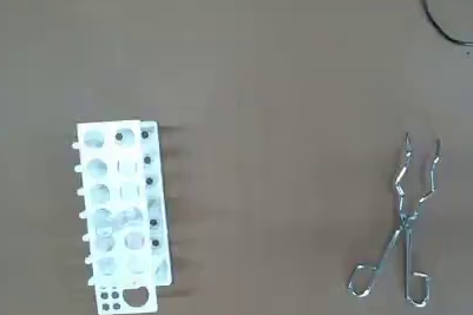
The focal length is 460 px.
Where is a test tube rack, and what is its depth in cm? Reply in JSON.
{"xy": [119, 216], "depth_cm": 51.6}
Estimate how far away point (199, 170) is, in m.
0.603
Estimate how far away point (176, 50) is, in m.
0.581
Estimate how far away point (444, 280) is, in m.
0.625
